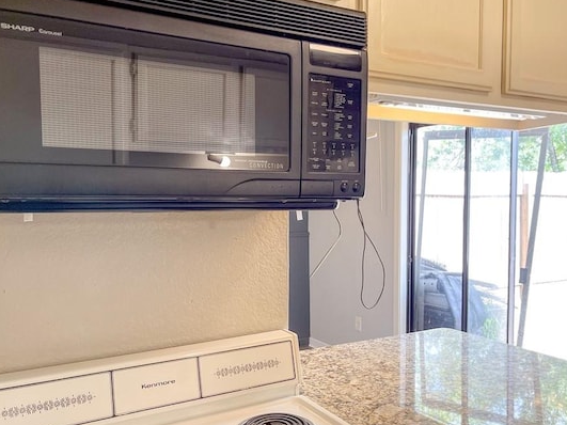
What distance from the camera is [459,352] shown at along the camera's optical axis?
158 cm

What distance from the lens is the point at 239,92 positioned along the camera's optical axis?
899 mm

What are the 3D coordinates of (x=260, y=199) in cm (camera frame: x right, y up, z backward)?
(-4, 2, -92)

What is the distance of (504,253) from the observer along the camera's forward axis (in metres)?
3.52

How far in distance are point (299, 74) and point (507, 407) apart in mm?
839

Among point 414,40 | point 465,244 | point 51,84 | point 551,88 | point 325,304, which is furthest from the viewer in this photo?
point 325,304

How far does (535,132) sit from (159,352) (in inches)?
119

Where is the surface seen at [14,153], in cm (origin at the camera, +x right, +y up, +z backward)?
(-37, 8, -74)

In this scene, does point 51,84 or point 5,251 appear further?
point 5,251

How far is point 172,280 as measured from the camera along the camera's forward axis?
113cm

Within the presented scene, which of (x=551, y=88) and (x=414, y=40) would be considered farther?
(x=551, y=88)

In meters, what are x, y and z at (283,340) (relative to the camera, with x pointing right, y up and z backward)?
(0.00, -0.29, -1.19)

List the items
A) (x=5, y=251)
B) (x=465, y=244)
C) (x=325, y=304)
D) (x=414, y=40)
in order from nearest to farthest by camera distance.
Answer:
(x=5, y=251) < (x=414, y=40) < (x=465, y=244) < (x=325, y=304)

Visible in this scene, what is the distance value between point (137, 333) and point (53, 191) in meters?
0.43

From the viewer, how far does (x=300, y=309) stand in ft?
14.5

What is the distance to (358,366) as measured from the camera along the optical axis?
1.44 metres

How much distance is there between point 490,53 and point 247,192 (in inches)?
32.1

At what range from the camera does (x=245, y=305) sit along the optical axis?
122 cm

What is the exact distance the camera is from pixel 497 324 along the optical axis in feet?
11.8

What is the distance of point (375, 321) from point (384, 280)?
35 centimetres

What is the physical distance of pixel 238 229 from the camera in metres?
1.21

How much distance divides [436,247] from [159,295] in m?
3.00
